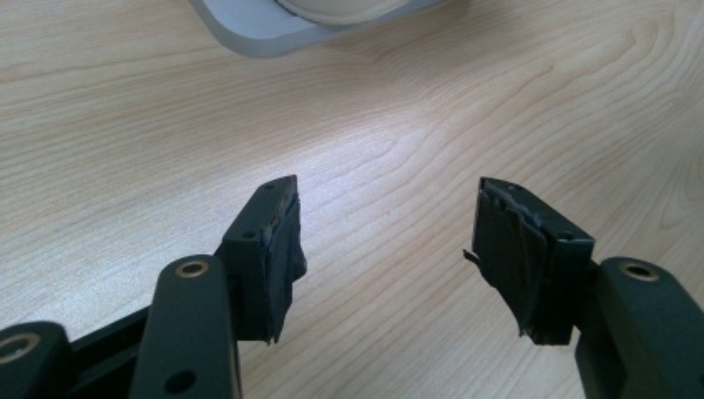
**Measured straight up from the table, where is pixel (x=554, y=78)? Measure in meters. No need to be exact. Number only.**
0.00

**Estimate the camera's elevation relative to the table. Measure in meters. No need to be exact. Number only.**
0.14

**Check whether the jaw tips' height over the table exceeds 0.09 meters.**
No

